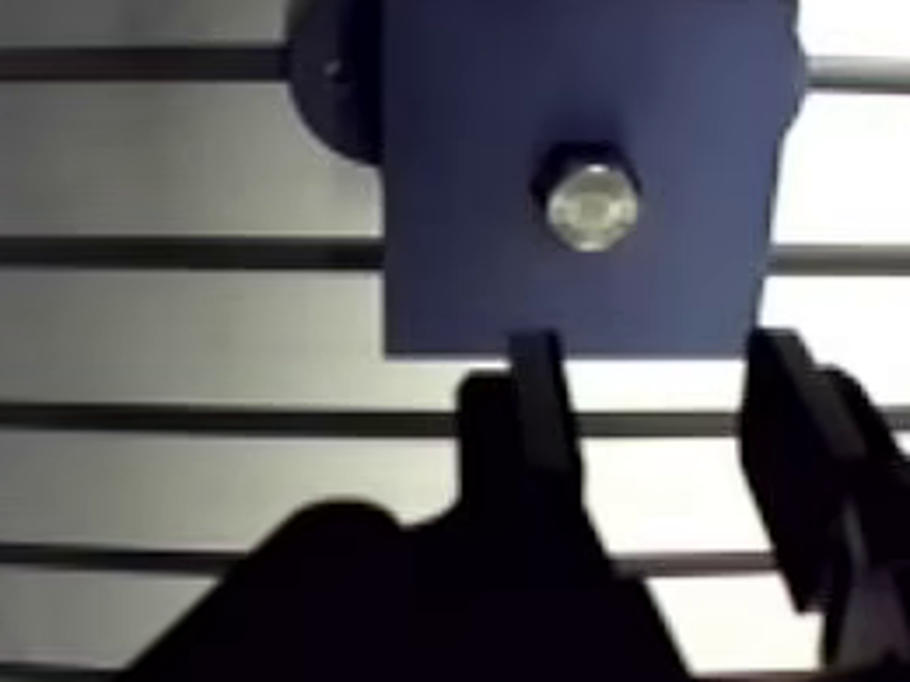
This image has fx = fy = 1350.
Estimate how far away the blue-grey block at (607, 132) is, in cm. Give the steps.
Actual size ≈ 7.4 cm
Endpoints: (383, 132), (785, 132)
Size in pixels = 785 - 383 = 402 px
Depth = focal length * actual size / size in pixels = 1350 * 7.4 / 402 = 24.9 cm
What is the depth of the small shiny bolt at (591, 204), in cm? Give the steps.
Actual size ≈ 1.8 cm
Endpoints: (591, 152), (591, 250)
Size in pixels = 250 - 152 = 98 px
Depth = focal length * actual size / size in pixels = 1350 * 1.8 / 98 = 24.8 cm
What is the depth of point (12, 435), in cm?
35.7
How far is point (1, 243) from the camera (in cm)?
33.5
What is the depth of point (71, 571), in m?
0.379
